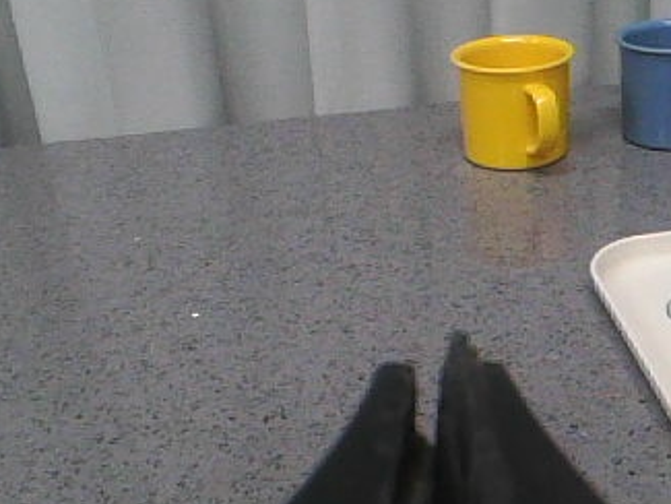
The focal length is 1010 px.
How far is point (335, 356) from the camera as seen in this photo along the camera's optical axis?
45.0cm

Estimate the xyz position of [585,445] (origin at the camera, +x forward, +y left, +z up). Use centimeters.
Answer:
(37.5, -9.3, -7.2)

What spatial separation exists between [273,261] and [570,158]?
0.21 m

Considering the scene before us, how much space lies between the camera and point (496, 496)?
0.09 meters

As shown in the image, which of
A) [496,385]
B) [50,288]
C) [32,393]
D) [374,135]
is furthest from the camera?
[374,135]

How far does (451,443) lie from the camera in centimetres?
11.0

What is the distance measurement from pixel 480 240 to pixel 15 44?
1.273 feet

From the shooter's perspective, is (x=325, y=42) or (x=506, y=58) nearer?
(x=506, y=58)

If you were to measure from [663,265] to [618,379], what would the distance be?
0.10 m

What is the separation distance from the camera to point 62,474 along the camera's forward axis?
1.316 ft

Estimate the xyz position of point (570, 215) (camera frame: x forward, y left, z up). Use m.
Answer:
(0.553, -0.131, 0.020)

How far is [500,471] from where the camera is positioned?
0.09 m

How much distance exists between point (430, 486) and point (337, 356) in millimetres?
341

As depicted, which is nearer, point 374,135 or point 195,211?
point 195,211

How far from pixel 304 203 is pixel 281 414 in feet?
0.71

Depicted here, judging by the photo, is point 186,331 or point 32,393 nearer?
point 32,393

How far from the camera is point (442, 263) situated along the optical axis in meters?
0.52

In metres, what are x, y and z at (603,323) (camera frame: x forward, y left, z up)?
(0.450, -0.121, -0.032)

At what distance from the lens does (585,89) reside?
0.75 meters

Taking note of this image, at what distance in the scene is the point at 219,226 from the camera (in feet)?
1.95

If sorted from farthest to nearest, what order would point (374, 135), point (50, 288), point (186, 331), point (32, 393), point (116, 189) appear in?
point (374, 135), point (116, 189), point (50, 288), point (186, 331), point (32, 393)

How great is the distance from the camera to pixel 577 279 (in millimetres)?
488

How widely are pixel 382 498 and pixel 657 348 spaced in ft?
1.18
